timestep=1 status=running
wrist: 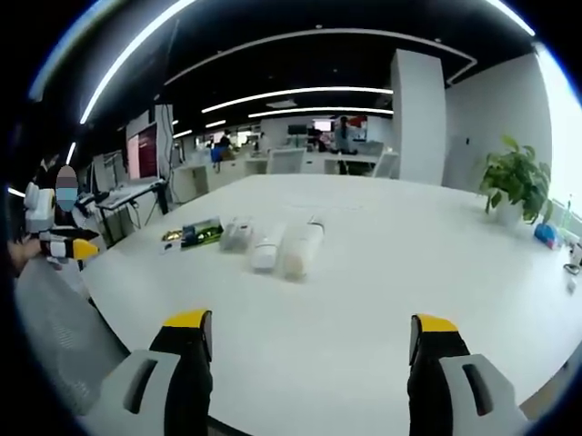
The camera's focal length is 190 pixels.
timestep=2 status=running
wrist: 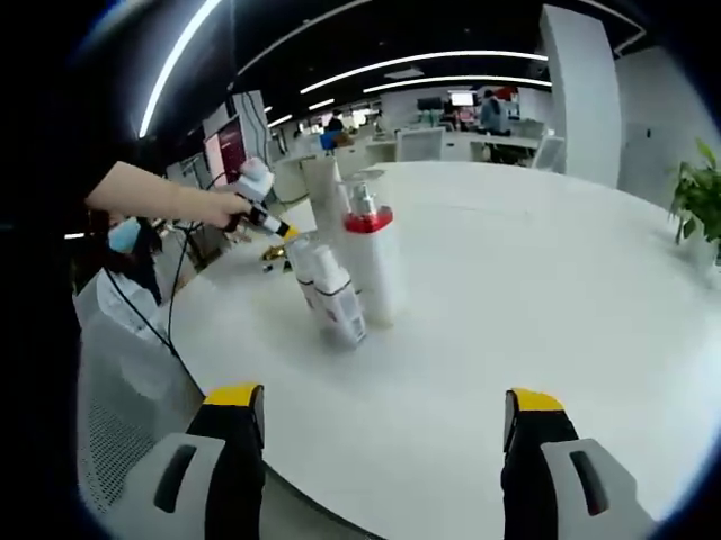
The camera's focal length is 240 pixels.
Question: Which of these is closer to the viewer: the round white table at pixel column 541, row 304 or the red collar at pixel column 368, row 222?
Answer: The red collar.

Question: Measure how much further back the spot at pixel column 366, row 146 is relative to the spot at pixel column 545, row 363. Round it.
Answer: Approximately 87 inches.

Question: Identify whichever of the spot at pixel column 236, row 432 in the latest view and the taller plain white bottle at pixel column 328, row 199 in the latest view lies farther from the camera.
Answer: The taller plain white bottle at pixel column 328, row 199 in the latest view.

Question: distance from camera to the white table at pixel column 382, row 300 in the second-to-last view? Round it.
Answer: Approximately 9 inches.

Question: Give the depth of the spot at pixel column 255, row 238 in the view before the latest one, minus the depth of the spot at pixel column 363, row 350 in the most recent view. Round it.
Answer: 7 inches.

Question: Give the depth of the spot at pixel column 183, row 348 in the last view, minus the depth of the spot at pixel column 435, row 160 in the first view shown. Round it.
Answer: -77 inches.

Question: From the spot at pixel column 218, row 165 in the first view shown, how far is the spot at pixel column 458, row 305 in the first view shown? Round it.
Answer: Approximately 125 inches.

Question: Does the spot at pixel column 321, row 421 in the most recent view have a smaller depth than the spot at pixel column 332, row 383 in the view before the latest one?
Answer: No.

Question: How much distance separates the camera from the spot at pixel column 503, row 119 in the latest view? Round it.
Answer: Approximately 116 inches.

